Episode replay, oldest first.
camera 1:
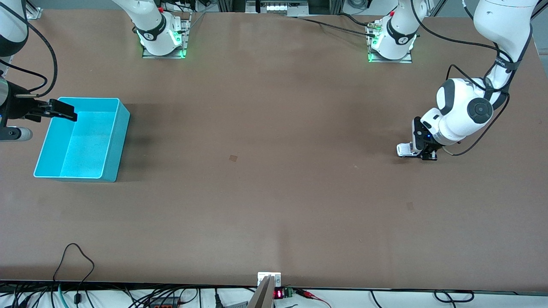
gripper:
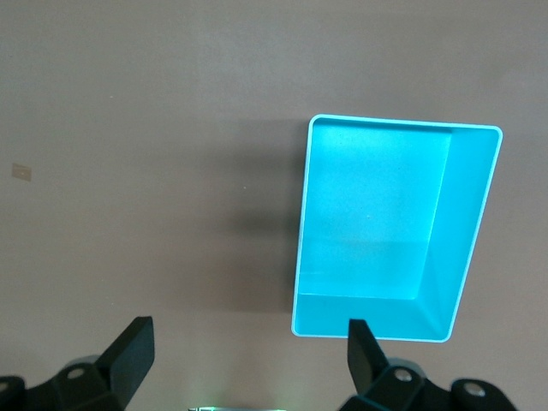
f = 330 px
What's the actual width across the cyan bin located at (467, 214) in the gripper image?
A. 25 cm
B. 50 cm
A. 25 cm

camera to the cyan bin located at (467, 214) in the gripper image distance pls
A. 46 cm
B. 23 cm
A. 46 cm

